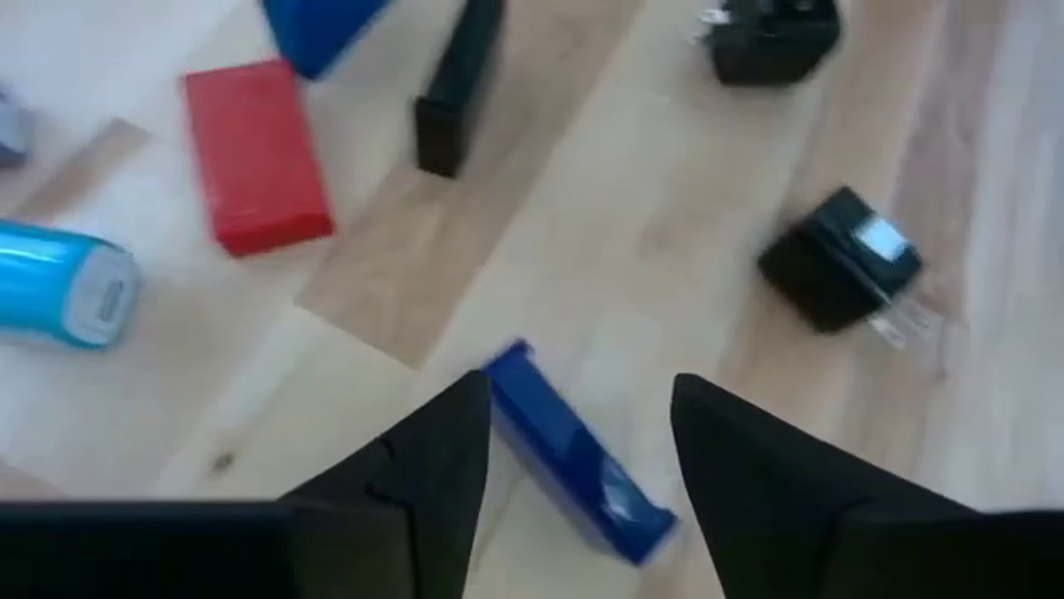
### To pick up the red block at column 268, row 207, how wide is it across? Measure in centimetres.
Looks like 3.4 cm.

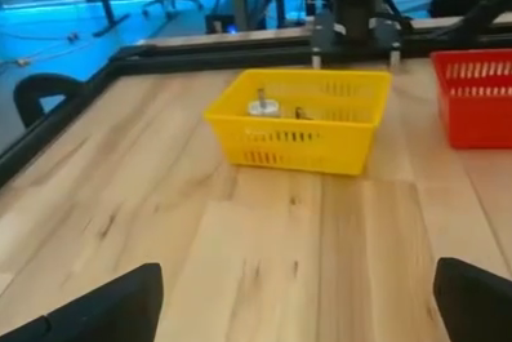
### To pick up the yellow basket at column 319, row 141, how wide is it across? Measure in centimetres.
Looks like 15.5 cm.

